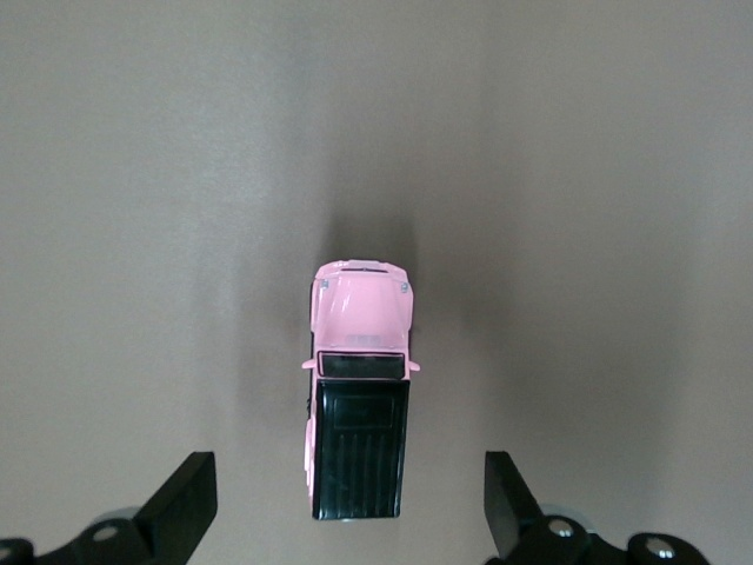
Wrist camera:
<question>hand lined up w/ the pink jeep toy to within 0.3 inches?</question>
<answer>Nope.</answer>
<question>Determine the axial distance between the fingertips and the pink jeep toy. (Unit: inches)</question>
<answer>2.0 inches.</answer>
